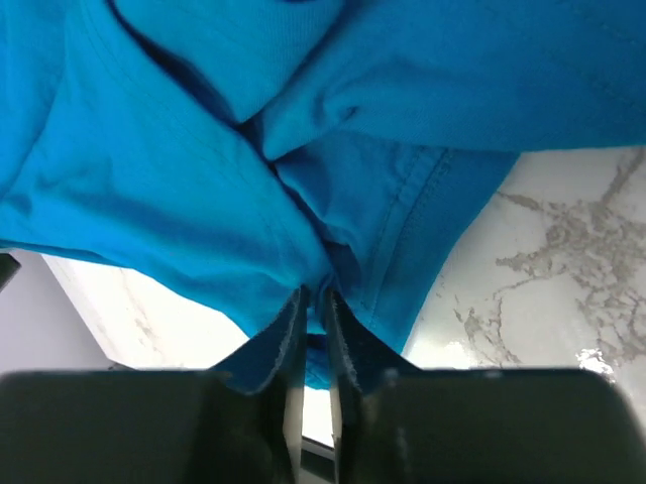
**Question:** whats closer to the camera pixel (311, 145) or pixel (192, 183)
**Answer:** pixel (311, 145)

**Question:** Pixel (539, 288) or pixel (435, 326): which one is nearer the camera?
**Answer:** pixel (539, 288)

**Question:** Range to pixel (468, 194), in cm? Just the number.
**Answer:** 10

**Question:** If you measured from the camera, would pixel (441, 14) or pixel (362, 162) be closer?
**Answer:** pixel (441, 14)

